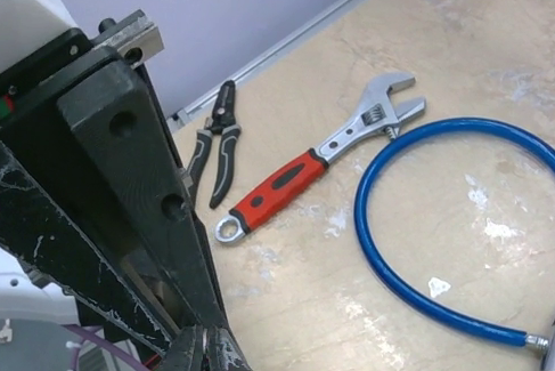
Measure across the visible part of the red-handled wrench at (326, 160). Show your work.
Physical size ~ 23.0 cm
Edges: (249, 232), (414, 80)
Size in pixels = sqrt((414 - 249)**2 + (232 - 80)**2) = 224 px
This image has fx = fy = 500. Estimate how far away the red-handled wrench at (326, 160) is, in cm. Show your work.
Distance from the camera = focal length * physical size / size in pixels = 500 * 23.0 / 224 = 51.3 cm
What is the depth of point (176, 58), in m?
0.62
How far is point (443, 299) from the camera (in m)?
0.41
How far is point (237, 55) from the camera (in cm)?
65.1
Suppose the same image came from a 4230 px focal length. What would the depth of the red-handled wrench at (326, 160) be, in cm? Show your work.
Distance from the camera = focal length * physical size / size in pixels = 4230 * 23.0 / 224 = 434.3 cm
